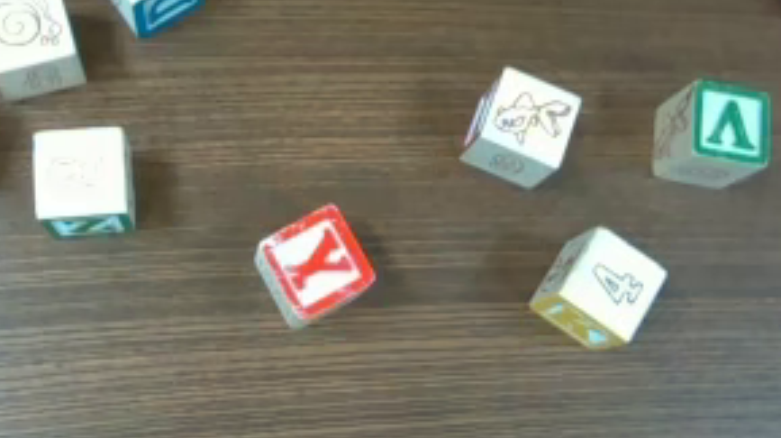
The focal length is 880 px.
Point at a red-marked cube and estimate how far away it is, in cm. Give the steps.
Pixel: (317, 274)
Edges: (289, 224), (337, 309)
Size in pixels = √((337 - 289)² + (309 - 224)²) = 98 px
Real size ≈ 3.2 cm
Distance = focal length · real size / size in pixels = 880 · 3.2 / 98 = 28.7 cm
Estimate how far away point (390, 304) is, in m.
0.322
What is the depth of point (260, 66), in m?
0.338
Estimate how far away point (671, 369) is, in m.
0.326
